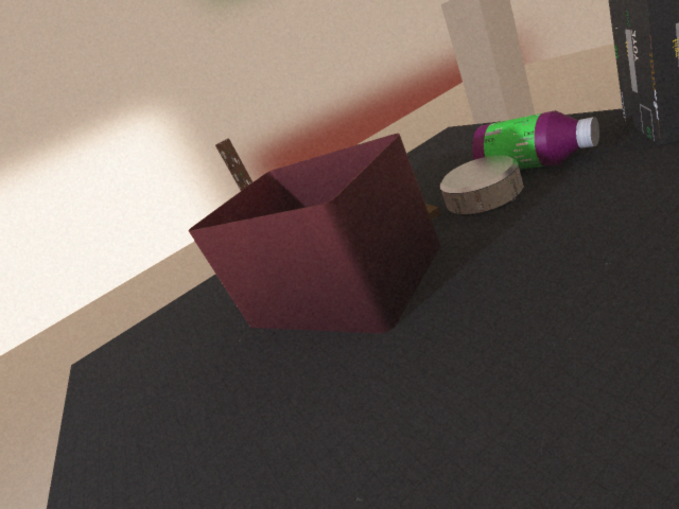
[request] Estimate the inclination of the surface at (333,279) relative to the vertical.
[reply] 0°
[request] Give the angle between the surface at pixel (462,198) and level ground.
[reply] 90°
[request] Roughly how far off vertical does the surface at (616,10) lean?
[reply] 0°
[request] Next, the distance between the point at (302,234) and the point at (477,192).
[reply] 8.3 inches
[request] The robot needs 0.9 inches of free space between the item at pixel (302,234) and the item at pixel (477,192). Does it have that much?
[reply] yes
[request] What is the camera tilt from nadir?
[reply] 66°
